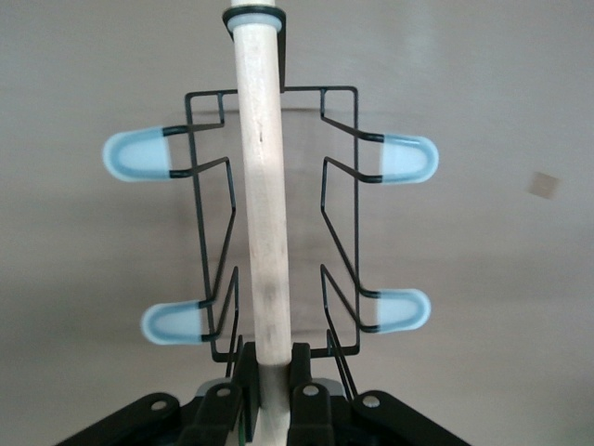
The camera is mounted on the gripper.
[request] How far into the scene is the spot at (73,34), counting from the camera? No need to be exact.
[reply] Roughly 311 millimeters.
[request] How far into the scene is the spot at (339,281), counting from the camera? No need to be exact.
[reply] Roughly 384 millimeters.
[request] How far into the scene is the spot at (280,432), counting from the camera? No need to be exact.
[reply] Roughly 140 millimeters.
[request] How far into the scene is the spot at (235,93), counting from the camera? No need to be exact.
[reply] Roughly 331 millimeters.
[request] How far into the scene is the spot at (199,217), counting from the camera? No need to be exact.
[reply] Roughly 356 millimeters.
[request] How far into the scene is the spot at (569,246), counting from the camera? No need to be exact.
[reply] Roughly 398 millimeters.
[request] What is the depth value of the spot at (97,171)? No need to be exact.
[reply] Roughly 338 millimeters.
